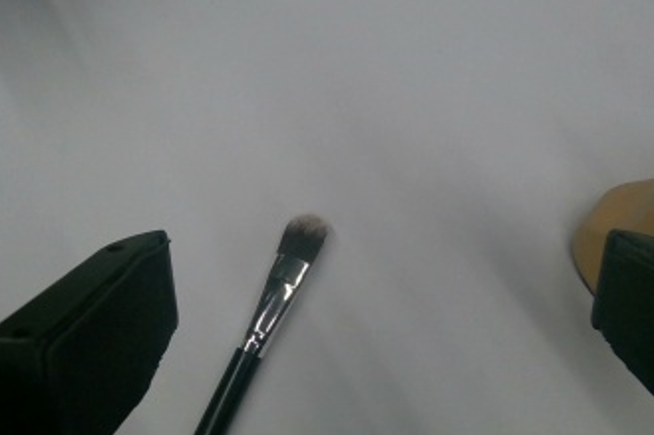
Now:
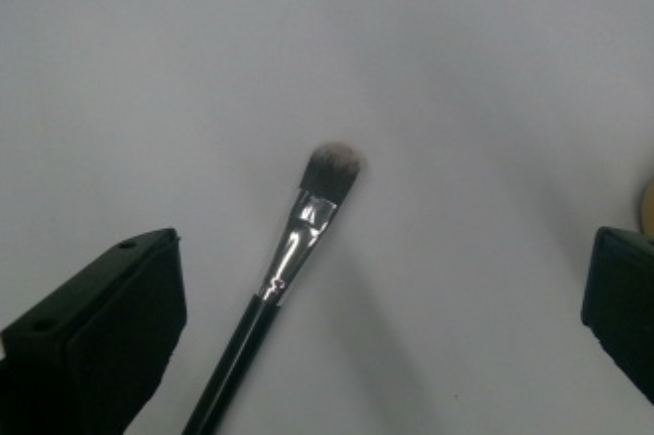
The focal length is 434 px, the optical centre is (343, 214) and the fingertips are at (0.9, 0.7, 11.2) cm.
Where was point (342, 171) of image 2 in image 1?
[312, 235]
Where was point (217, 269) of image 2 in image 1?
[202, 328]
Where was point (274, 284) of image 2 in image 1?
[254, 335]
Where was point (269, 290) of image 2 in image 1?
[249, 341]
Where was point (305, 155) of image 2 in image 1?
[280, 228]
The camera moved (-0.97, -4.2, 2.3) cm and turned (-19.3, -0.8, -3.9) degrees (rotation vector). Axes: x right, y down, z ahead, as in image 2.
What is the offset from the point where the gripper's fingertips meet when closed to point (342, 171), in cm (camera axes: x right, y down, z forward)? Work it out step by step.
Match in image 1: (312, 235)
Lens distortion: small
Without the rotation = (312, 235) rotated by (19.3, 0.8, 3.9) degrees = (321, 83)
Parallax in y = 83 - 171 = -88 px
Pixels from centre = 83 - 214 = -131 px
Depth = (focal length * move down - pixels from centre * move ahead) / parallax = (434 * (-4.2) - (-131) * 2.3) / (-88) = (-1822.8 - (-301.3)) / (-88) = -1521.5 / (-88) = 17.3 cm
Right of the camera = (x - centre x) * depth / focal length = (342 - 343) * 17.3 / 434 = 0.0 cm
Down from the camera = (y - centre y) * depth / focal length = (171 - 214) * 17.3 / 434 = -1.7 cm
Offset = (right, down, depth) - fingertips = (0.0, -1.7, 17.3) - (0.9, 0.7, 11.2) = (-0.9, -2.4, 6.1) cm
Between the fingers? no
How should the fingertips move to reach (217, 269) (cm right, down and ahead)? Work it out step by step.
Match in image 1: (202, 328)
Lens distortion: small
Without the rotation = (202, 328) rotated by (19.3, 0.8, 3.9) degrees = (210, 170)
Parallax in y = 170 - 269 = -99 px
Pixels from centre = 170 - 214 = -44 px
Depth = (focal length * move down - pixels from centre * move ahead) / parallax = (434 * (-4.2) - (-44) * 2.3) / (-99) = (-1822.8 - (-101.2)) / (-99) = -1721.6 / (-99) = 17.4 cm
Right of the camera = (x - centre x) * depth / focal length = (217 - 343) * 17.4 / 434 = -5.1 cm
Down from the camera = (y - centre y) * depth / focal length = (269 - 214) * 17.4 / 434 = 2.2 cm
Offset = (right, down, depth) - fingertips = (-5.1, 2.2, 17.4) - (0.9, 0.7, 11.2) = (-6.0, 1.5, 6.2) cm
Between the fingers? no
